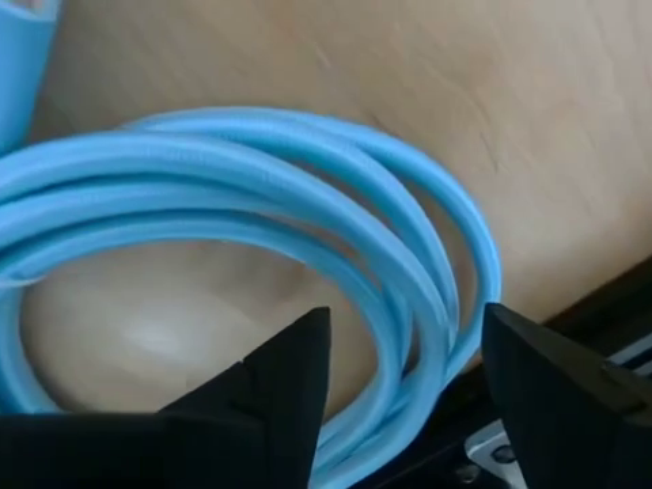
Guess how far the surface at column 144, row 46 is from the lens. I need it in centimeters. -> 9.0 cm.
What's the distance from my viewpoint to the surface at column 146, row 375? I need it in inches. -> 5.7 in.
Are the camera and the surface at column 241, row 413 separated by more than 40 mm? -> Yes.
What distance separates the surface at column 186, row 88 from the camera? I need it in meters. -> 0.096 m.
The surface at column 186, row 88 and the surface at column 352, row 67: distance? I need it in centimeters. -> 3.6 cm.
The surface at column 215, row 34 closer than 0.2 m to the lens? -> Yes.
